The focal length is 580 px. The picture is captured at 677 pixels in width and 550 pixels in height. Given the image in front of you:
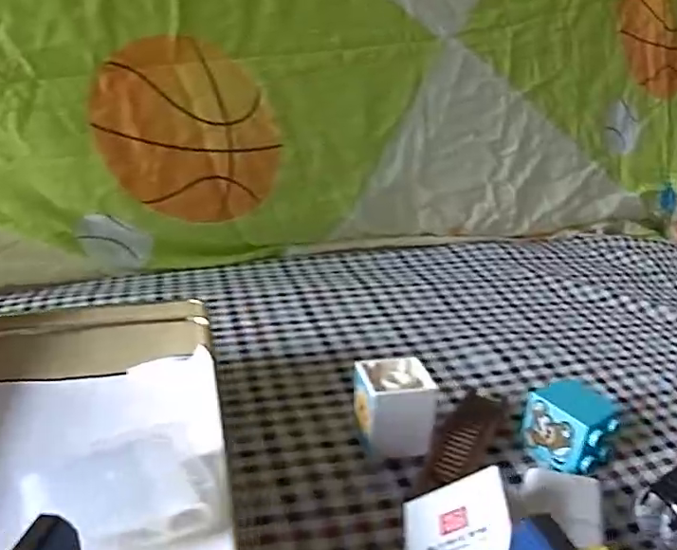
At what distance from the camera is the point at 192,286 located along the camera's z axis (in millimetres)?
477

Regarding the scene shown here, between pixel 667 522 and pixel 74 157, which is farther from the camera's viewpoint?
pixel 74 157

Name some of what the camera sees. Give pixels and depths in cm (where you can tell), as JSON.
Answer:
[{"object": "red logo", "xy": [454, 519], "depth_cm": 19.2}, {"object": "blue block", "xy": [570, 426], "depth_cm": 25.8}, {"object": "brown comb", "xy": [461, 445], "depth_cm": 26.6}, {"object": "gold tin tray", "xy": [228, 473]}, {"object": "white cube", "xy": [396, 407], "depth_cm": 25.8}, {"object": "clear plastic box", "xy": [148, 492]}]

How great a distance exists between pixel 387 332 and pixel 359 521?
0.190 meters

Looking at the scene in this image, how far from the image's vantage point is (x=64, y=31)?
37.9 centimetres

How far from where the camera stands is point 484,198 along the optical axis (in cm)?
57.5

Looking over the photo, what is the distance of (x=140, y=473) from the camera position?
22.1 centimetres

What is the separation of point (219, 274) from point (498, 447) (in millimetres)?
309

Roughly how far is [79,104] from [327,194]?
0.740 ft

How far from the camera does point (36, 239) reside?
44.4 centimetres

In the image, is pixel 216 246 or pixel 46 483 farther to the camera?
pixel 216 246

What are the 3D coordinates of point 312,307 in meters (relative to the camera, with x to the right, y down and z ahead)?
(-0.020, 0.025, 0.443)

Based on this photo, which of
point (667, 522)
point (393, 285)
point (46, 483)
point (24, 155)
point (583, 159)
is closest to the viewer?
point (667, 522)

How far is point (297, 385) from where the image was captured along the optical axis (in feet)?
1.103

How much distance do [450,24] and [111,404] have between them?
434mm

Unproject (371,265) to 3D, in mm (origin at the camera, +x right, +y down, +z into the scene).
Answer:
(30, -8, 534)

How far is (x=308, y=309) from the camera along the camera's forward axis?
0.439 m

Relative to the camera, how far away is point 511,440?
0.289 metres
